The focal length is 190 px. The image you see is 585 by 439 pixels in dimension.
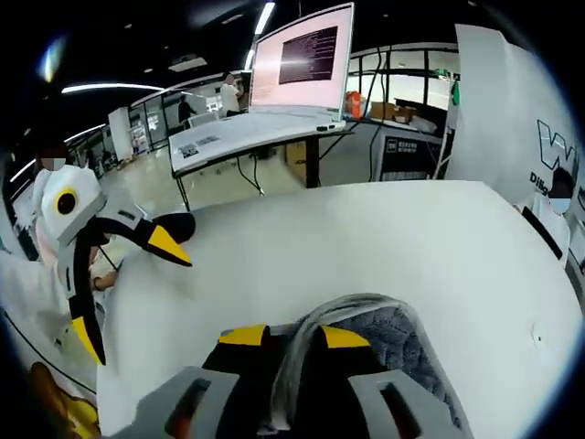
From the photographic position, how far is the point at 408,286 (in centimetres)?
19.1

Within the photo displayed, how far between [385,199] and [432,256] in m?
0.158

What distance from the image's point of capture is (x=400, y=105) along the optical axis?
2.476m

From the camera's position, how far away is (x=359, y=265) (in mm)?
221

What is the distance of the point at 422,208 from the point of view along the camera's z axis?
324 millimetres

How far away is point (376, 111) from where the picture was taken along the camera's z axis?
6.467ft

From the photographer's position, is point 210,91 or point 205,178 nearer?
point 205,178

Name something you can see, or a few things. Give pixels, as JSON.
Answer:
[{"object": "towel", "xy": [388, 343]}, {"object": "large monitor", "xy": [302, 59]}]

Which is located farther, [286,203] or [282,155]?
[282,155]

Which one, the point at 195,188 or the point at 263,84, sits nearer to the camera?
the point at 263,84

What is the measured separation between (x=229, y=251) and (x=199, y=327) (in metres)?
0.112

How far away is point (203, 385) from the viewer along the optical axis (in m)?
0.046

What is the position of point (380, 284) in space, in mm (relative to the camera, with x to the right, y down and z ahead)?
(97, 57, 197)

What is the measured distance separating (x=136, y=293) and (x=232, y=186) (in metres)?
2.182

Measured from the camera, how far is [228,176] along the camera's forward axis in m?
2.430

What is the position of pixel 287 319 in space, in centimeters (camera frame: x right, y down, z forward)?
(-0.7, 8.2, 17.2)

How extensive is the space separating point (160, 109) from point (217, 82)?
73.72 inches

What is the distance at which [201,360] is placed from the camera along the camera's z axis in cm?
13.3
